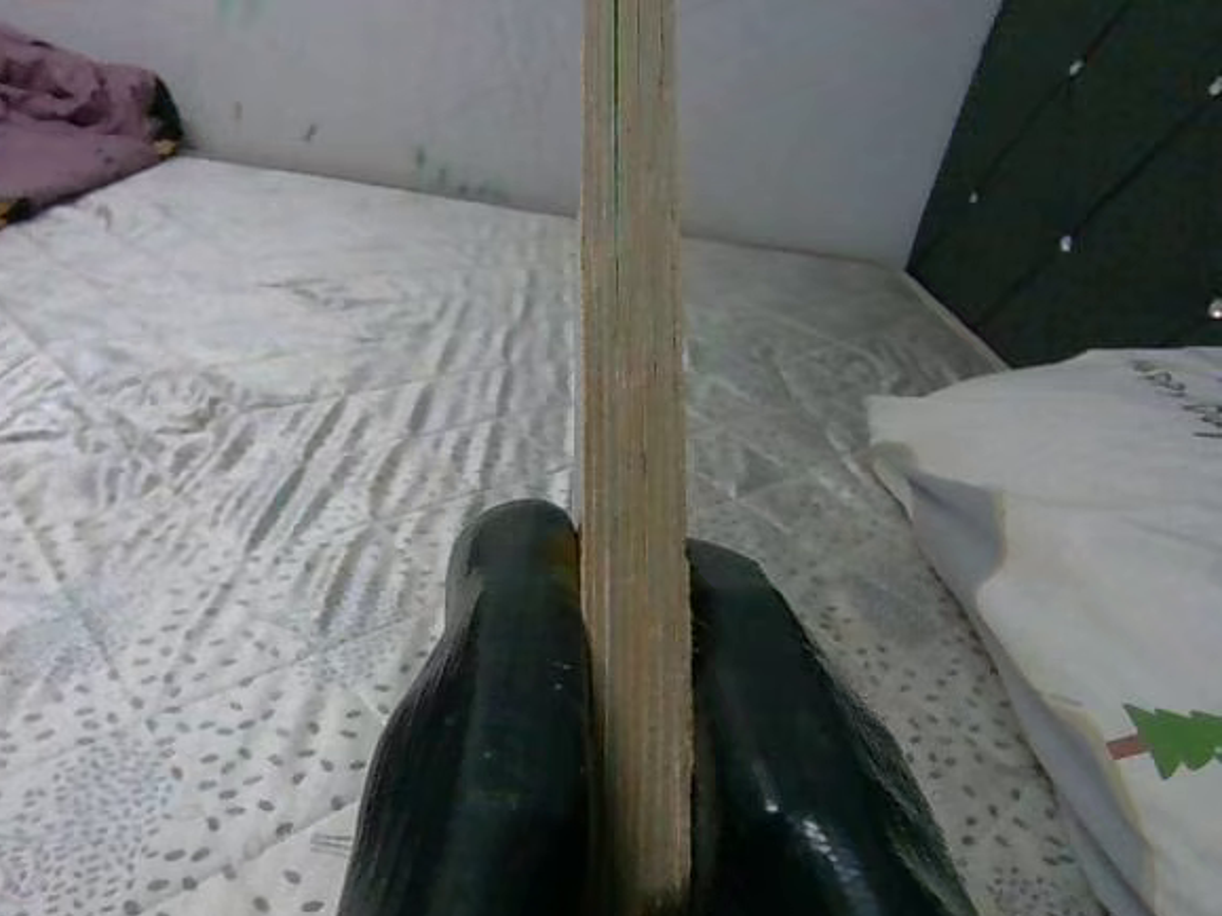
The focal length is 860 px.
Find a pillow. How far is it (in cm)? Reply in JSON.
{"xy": [1060, 486], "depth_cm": 57.4}
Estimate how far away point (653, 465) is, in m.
0.072
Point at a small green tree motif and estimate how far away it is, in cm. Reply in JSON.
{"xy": [1182, 739], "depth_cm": 41.3}
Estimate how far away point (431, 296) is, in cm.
102.2
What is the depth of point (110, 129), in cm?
131.9
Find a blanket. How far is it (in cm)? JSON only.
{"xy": [1, 125], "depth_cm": 128.6}
